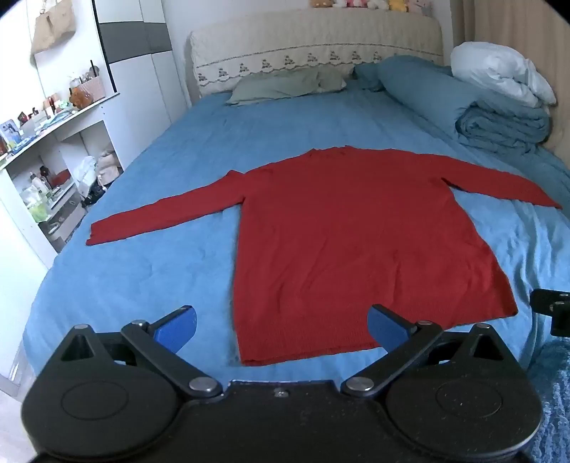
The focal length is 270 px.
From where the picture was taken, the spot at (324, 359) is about 27.1 cm away.
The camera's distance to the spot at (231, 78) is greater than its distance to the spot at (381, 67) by 46.7 cm.
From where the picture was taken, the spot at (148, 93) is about 125.4 cm away.
